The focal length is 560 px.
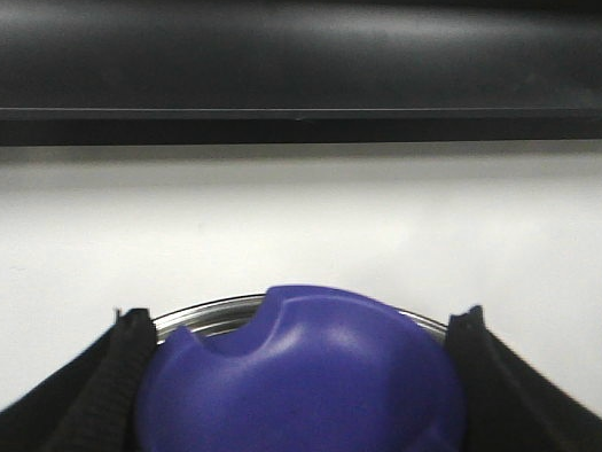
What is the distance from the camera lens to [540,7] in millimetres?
393

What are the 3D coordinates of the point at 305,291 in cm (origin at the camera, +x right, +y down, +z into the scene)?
(0.1, 1.5, 12.7)

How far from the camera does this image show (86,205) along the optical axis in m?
0.402

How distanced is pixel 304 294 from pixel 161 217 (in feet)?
1.007

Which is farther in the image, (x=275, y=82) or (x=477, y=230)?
(x=477, y=230)

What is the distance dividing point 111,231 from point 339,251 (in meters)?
0.173

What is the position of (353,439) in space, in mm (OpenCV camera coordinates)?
(10, 40, 110)

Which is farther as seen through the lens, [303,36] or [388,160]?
[388,160]

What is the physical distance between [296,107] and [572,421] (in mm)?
298

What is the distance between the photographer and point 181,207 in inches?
16.38

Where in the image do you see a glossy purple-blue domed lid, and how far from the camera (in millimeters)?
[303, 398], 113 millimeters

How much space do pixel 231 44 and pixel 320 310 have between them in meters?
0.267

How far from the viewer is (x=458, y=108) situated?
37.4 centimetres

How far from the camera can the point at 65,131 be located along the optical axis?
1.064ft

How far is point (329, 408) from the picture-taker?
0.369 feet

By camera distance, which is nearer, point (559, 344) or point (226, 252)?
point (226, 252)

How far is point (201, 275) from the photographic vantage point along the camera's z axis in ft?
1.425

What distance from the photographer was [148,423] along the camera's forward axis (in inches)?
4.04
